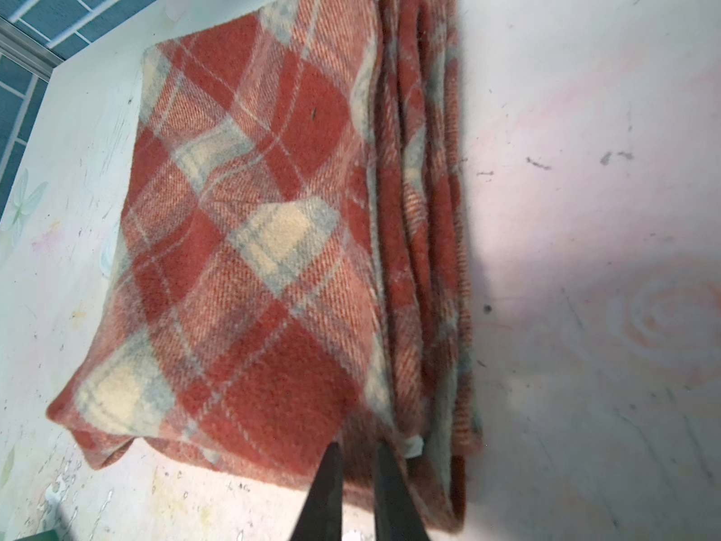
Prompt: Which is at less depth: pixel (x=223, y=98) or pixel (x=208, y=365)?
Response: pixel (x=208, y=365)

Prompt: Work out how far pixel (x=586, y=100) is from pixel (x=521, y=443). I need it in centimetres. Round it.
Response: 13 cm

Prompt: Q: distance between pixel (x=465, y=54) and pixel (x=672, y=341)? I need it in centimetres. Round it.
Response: 14 cm

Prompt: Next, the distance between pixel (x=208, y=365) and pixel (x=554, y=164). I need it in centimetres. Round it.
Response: 15 cm

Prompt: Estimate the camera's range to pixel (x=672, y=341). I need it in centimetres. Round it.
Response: 10 cm

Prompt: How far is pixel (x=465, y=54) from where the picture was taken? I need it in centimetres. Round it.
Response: 15 cm

